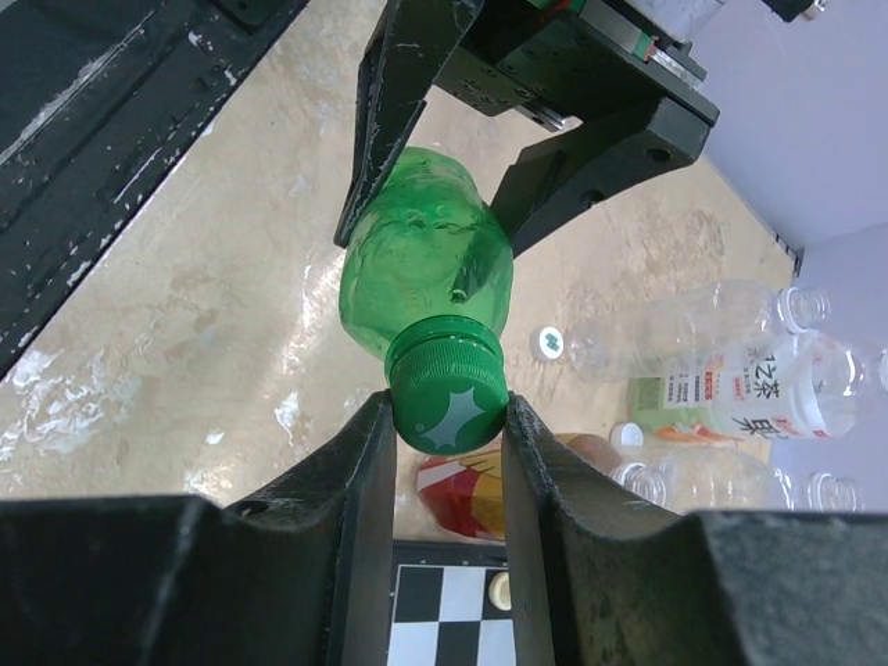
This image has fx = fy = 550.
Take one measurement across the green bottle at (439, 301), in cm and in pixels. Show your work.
Physical size ≈ 5.4 cm
Opposite edges: (340, 297), (508, 304)
Size in the image = √((508 - 340)² + (304 - 297)²) = 168 px
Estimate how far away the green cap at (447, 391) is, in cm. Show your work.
Physical size ≈ 3.6 cm
Opposite edges: (438, 316), (456, 452)
Size in the image = √((456 - 438)² + (452 - 316)²) = 137 px
Distance from the camera = focal length · physical size / size in the image = 550 · 3.6 / 137 = 14.5 cm
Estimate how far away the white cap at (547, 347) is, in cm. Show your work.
Physical size ≈ 3.1 cm
Opposite edges: (547, 326), (547, 361)
Size in the image = 361 - 326 = 35 px
Distance from the camera = focal length · physical size / size in the image = 550 · 3.1 / 35 = 48.7 cm
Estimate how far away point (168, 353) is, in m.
0.325
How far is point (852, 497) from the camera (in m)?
0.342
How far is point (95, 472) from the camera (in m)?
0.295
